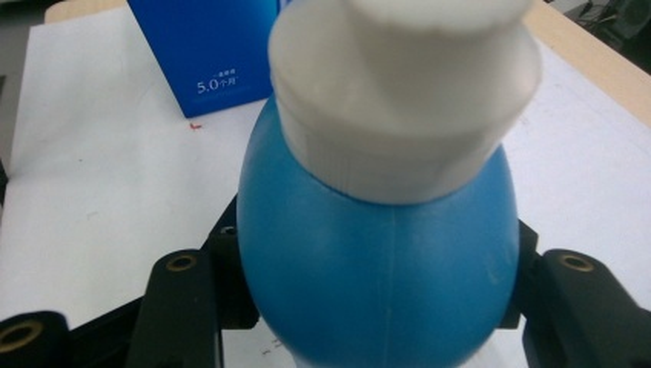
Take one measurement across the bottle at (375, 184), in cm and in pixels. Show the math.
Physical span ≈ 5.7 cm
Edge pixels: (240, 184), (512, 184)
Span in the image = 512 - 240 = 272 px
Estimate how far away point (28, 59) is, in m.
0.335
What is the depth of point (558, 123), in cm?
28.5
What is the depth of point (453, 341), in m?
0.062
